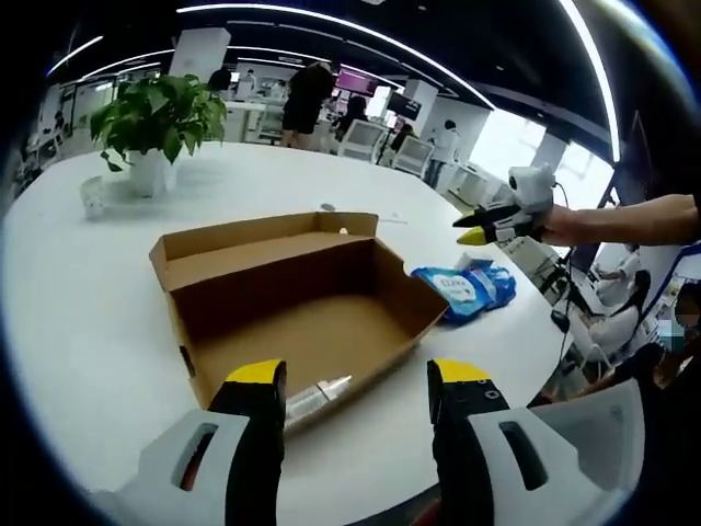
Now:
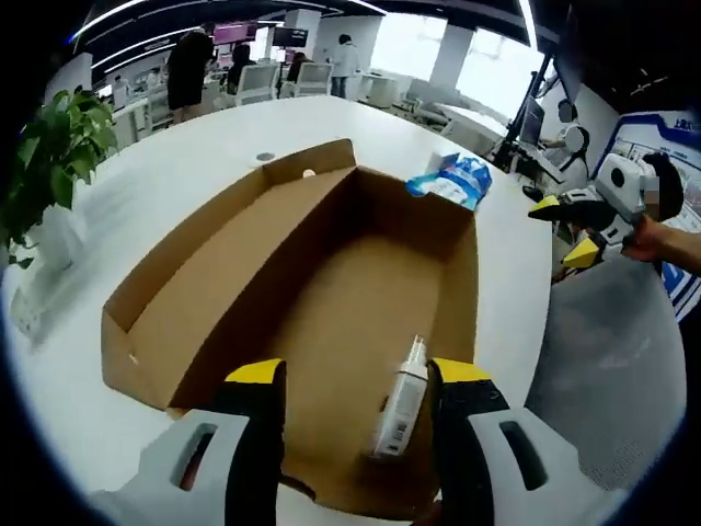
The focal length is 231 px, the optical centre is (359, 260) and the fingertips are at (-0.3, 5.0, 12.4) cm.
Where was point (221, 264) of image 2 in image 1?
[247, 256]
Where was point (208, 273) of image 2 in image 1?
[236, 257]
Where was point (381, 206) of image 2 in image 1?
[381, 275]
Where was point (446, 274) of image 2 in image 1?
[408, 347]
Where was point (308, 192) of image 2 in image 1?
[328, 241]
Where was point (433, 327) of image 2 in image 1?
[368, 377]
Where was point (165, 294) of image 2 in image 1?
[203, 257]
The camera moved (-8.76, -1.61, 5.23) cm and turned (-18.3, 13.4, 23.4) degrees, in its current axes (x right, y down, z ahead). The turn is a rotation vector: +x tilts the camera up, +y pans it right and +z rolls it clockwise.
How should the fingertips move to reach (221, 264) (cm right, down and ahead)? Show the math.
In image 1: (247, 256)
Lens distortion: significant, but it mostly cancels in the depth
With the camera's turn undone = (247, 256) rotated by (18.3, -13.4, -23.4) degrees = (160, 242)
Shift in x = 160 − 221 = -61 px
Pixels from centre = 160 − 359 = -199 px
Depth = (focal length × move right − pixels from centre × move ahead) / shift = (231 × (-8.76) − (-199) × 5.23) / (-61) = (-2023.56 − (-1040.77)) / (-61) = -982.79 / (-61) = 16.1 cm
Right of the camera ≈ -10.9 cm
Down from the camera ≈ 0.3 cm
Offset = (right, down, depth) − fingertips = (-10.9, 0.3, 16.1) − (-0.3, 5.0, 12.4) = (-10.6, -4.7, 3.7) cm
If I closed now, would that point be between the fingertips? no
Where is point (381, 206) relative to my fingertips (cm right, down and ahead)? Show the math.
In image 1: (381, 275)
Lens distortion: small
With the camera's turn undone = (381, 275) rotated by (18.3, -13.4, -23.4) degrees = (316, 202)
Shift in x = 316 − 381 = -65 px
Pixels from centre = 316 − 359 = -43 px
Depth = (focal length × move right − pixels from centre × move ahead) / shift = (231 × (-8.76) − (-43) × 5.23) / (-65) = (-2023.56 − (-224.89)) / (-65) = -1798.67 / (-65) = 27.7 cm
Right of the camera = (x − centre x) × depth / focal length = (381 − 359) × 27.7 / 231 = 2.6 cm
Down from the camera = (y − centre y) × depth / focal length = (206 − 260) × 27.7 / 231 = -6.5 cm
Offset = (right, down, depth) − fingertips = (2.6, -6.5, 27.7) − (-0.3, 5.0, 12.4) = (2.9, -11.5, 15.3) cm
If I closed now, would that point be between the fingertips? no
